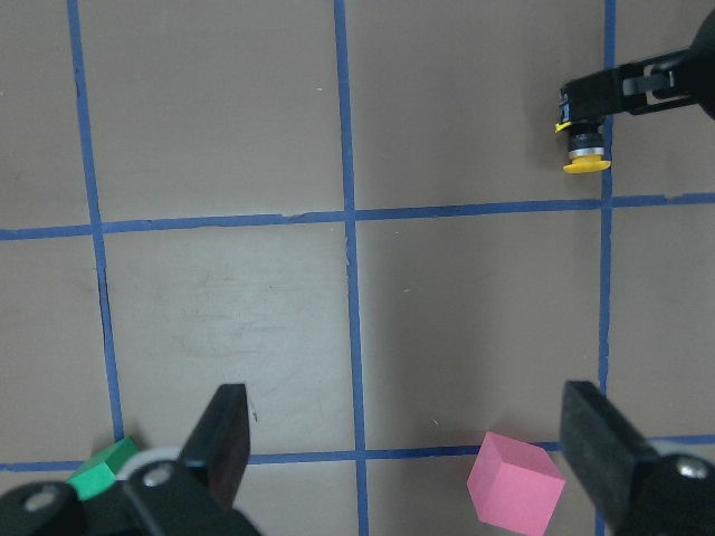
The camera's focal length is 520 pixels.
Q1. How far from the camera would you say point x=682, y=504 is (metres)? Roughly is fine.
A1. 0.09 m.

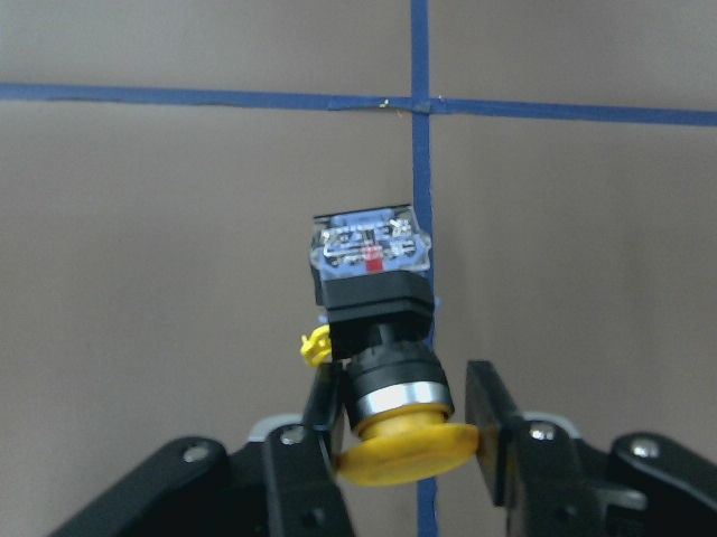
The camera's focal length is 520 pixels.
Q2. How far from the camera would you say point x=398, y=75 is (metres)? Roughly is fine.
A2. 0.29 m.

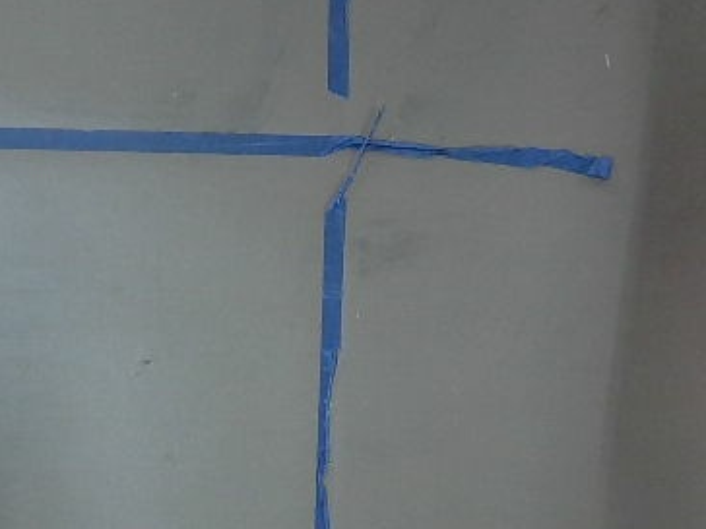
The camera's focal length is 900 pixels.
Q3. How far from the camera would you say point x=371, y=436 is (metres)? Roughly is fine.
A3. 0.46 m.

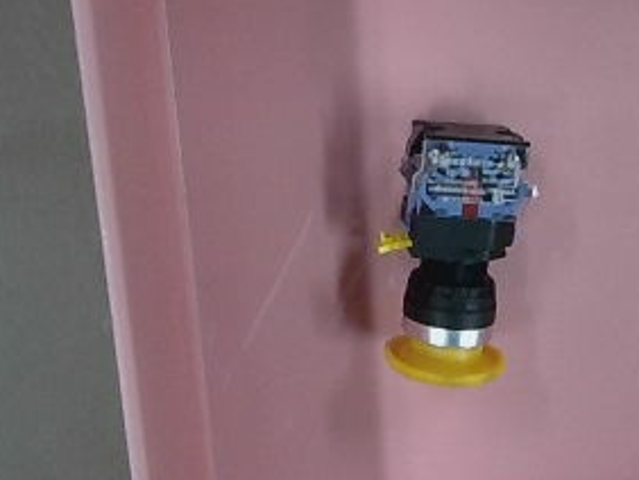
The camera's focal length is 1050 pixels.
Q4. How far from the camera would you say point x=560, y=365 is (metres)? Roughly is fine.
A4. 0.36 m.

